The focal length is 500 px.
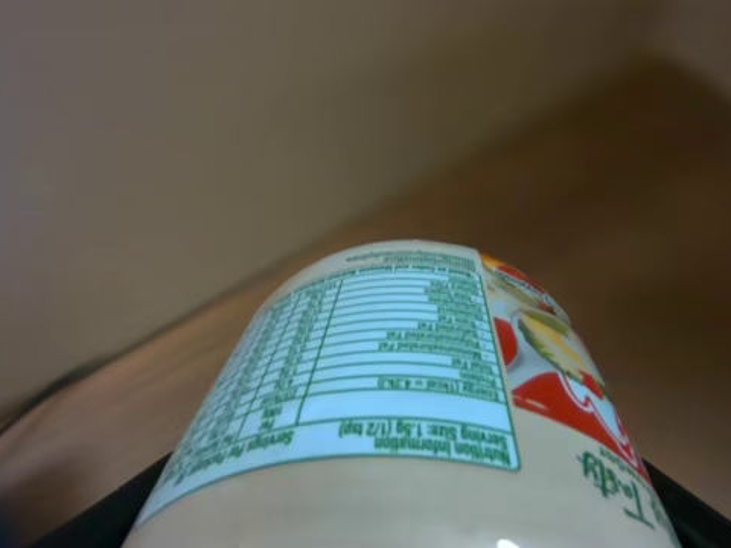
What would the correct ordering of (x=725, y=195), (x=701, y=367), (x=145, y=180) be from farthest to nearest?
(x=725, y=195) > (x=701, y=367) > (x=145, y=180)

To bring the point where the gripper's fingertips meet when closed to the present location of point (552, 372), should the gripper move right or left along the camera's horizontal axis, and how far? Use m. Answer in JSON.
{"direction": "right", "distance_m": 0.020}

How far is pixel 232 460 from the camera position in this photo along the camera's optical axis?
2.49 inches

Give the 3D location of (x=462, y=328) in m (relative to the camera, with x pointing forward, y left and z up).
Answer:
(0.074, -0.015, -0.008)

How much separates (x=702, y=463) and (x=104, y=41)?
0.454 m

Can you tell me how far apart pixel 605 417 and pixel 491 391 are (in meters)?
0.020

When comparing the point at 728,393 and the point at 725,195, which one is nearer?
the point at 728,393

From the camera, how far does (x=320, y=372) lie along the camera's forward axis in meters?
0.070

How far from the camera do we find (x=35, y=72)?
238 millimetres

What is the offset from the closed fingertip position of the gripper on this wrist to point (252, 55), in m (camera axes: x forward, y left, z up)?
(0.184, 0.070, 0.156)

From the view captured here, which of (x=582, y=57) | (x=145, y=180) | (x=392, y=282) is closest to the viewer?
(x=392, y=282)

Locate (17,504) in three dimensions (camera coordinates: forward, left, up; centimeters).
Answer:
(37.1, 24.7, -16.4)

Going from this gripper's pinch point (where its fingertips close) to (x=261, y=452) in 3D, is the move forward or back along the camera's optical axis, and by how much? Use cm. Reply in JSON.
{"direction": "back", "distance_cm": 3.3}

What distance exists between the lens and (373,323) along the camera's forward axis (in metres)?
0.076

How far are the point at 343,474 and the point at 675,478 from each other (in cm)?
38.0

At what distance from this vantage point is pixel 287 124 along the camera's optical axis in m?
0.326

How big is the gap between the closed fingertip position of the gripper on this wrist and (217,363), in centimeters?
34.8

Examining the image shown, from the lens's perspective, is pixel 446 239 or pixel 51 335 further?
pixel 446 239

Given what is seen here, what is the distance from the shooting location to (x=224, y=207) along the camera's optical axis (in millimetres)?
356

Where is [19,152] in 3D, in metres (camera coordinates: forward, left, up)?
(0.263, 0.175, 0.061)

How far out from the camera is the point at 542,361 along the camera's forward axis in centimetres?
7.2

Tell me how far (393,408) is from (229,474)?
0.022m

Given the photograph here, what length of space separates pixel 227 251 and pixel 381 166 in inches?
5.46

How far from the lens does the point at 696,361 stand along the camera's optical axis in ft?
1.240

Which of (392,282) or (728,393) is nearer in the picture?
(392,282)

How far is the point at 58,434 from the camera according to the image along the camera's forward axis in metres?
0.397

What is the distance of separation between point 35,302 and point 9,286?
0.072 ft
